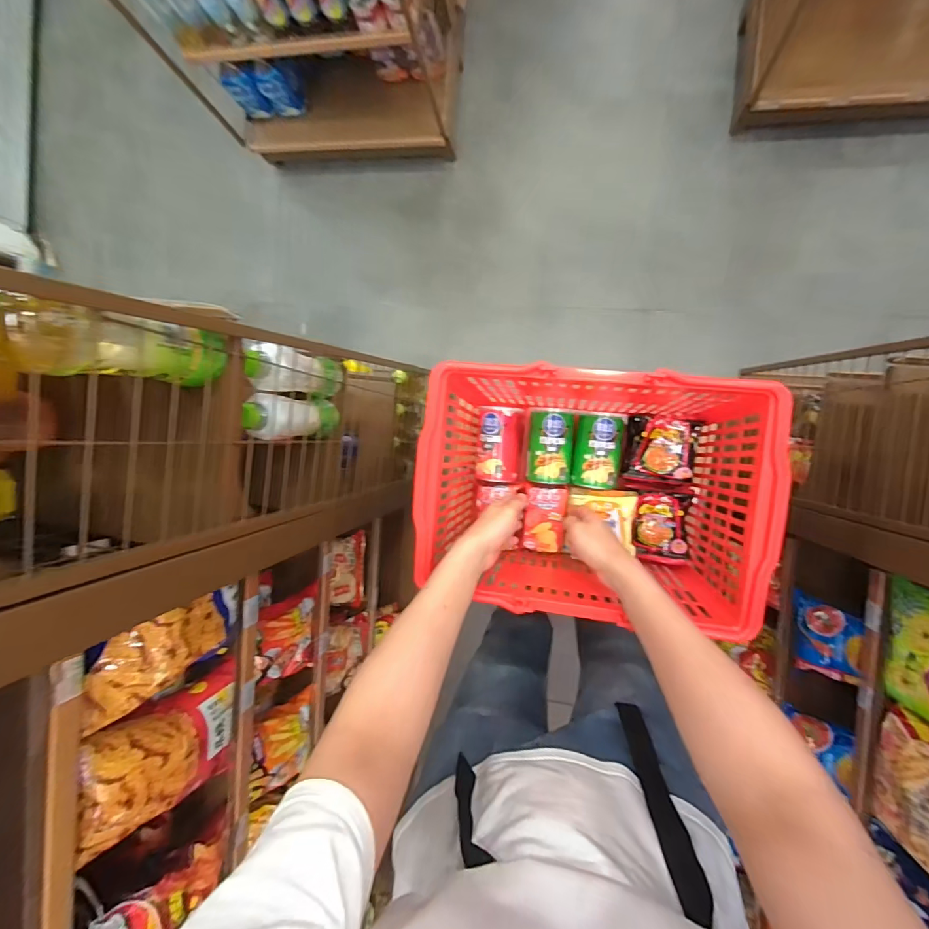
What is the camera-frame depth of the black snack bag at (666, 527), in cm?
66.6
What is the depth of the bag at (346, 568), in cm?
108.3
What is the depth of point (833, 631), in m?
0.831
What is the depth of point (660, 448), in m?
0.635
